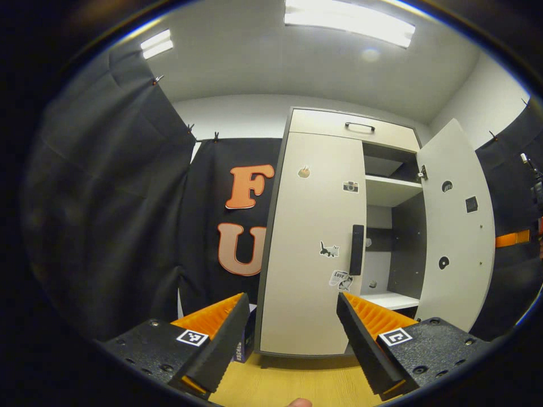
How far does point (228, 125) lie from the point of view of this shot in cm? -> 175.9 cm
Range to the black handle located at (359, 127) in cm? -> 56.2 cm
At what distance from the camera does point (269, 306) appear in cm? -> 41.3 cm
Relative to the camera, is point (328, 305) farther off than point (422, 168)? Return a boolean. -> false
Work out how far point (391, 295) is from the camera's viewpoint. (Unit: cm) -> 49.7 cm
